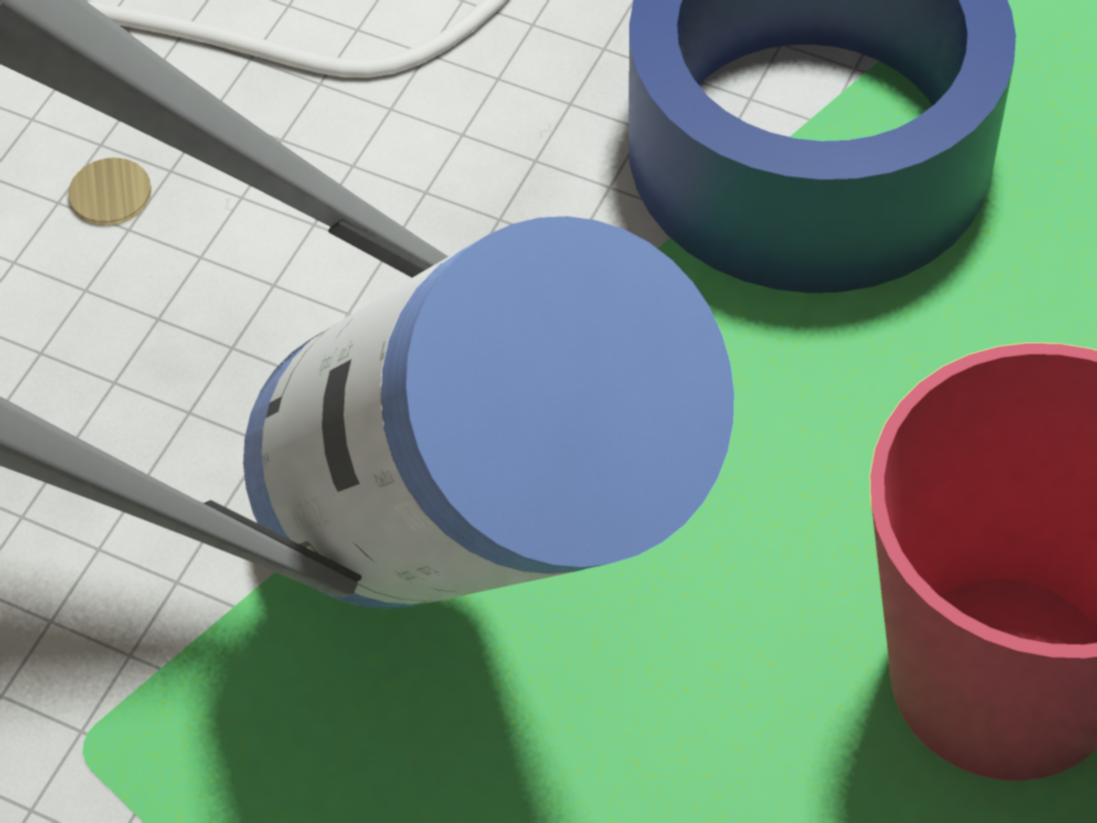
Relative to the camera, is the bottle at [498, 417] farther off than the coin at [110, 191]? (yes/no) No.
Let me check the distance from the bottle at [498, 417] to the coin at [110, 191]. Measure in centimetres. roughly 26.6 centimetres
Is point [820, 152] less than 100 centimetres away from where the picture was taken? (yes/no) Yes.
